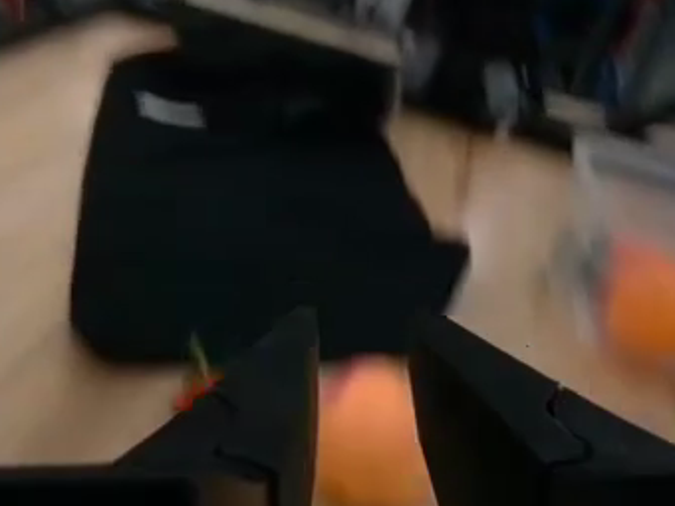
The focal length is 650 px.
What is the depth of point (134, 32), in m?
0.646
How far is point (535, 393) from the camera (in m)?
0.073
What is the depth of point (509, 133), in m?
0.625
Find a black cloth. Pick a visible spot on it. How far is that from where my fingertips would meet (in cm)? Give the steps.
Where the fingertips would meet: at (367, 346), depth ≈ 11.0 cm
Black cloth: at (253, 217), depth ≈ 40.1 cm
Ahead = object depth - fingertip depth = 40.1 - 11.0 = 29.1 cm
Right of the fingertips ≈ -4.4 cm
Down from the fingertips ≈ -3.0 cm
Distance = √(ahead² + right² + down²) = √(29.1² + (-4.4)² + (-3.0)²) = 29.6 cm
